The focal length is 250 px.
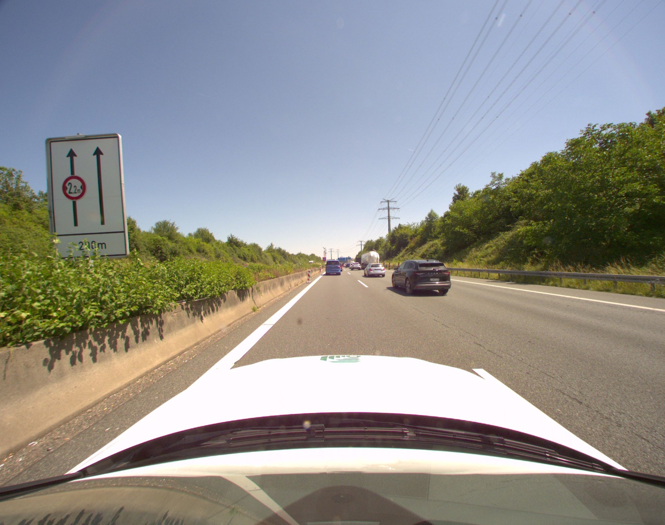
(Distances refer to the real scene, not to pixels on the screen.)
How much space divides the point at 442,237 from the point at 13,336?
43.3 meters

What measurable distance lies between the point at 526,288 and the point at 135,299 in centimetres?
1557

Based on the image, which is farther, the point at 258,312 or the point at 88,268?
the point at 88,268

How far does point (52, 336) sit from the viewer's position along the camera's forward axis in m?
2.56

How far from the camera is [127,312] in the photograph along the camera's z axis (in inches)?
130

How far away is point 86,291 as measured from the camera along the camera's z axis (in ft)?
8.82

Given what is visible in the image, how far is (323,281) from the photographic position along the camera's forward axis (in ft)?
69.5

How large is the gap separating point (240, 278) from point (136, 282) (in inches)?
161

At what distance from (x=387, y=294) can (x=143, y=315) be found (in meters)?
9.33

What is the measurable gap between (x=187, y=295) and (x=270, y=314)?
116 inches

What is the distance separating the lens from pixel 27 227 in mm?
21461

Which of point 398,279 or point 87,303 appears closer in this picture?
point 87,303

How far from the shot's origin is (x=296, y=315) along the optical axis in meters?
7.14

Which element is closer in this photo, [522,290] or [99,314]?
[99,314]

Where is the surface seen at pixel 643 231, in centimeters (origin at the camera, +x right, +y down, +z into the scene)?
(1708, -164, 1388)

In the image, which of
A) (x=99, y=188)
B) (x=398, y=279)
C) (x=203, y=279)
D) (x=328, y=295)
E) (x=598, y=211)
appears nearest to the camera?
(x=99, y=188)

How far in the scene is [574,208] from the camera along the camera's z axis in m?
15.7

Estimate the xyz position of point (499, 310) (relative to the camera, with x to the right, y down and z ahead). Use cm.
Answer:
(490, 146, 750)

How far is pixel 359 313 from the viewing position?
741 centimetres

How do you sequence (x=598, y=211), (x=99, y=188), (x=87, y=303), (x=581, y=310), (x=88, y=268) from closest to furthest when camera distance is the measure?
(x=87, y=303)
(x=99, y=188)
(x=581, y=310)
(x=598, y=211)
(x=88, y=268)

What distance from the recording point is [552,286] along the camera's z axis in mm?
13417

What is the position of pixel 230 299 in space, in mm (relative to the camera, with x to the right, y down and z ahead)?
(-2844, 1013, 6629)

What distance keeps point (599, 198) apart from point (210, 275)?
947 inches
